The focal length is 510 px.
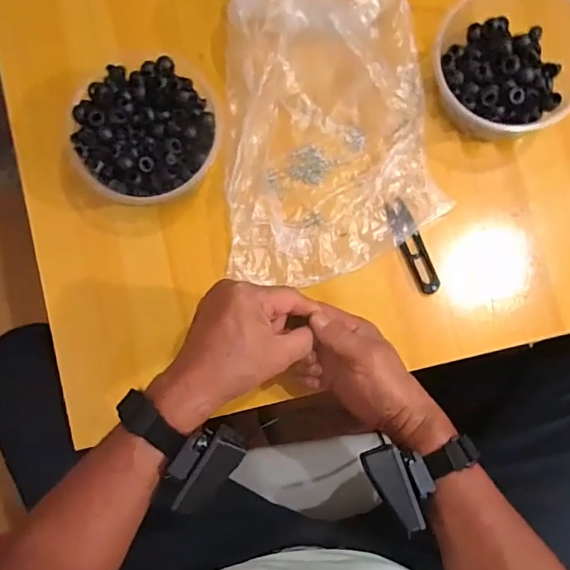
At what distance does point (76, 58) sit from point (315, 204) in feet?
0.987

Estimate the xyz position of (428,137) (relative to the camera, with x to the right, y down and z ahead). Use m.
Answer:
(0.145, -0.146, 0.547)

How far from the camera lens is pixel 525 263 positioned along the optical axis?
52.1 centimetres

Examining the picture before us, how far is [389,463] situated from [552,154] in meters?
0.376

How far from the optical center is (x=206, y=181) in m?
0.533

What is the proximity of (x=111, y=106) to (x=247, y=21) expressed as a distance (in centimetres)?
14.8

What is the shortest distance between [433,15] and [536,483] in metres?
0.490

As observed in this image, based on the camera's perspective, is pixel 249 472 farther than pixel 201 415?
Yes

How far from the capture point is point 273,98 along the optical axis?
53.0 centimetres

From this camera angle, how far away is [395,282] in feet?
1.690

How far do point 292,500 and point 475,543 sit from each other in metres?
0.249

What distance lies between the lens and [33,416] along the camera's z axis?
1.850ft

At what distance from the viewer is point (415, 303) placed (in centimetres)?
51.1

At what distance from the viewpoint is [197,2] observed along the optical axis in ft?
1.917

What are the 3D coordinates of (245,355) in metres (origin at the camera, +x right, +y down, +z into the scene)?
(-0.030, 0.055, 0.381)

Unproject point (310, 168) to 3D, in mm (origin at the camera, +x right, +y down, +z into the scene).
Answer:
(25, -113, 537)

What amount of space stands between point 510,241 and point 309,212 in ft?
0.669

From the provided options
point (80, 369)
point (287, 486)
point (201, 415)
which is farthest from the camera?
point (287, 486)

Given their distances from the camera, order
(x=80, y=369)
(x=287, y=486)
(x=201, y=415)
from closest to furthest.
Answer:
(x=201, y=415), (x=80, y=369), (x=287, y=486)

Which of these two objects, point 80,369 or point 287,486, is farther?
point 287,486

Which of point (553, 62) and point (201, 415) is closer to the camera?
point (201, 415)

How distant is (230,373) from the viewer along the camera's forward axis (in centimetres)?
37.6

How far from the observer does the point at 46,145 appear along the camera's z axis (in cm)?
55.5
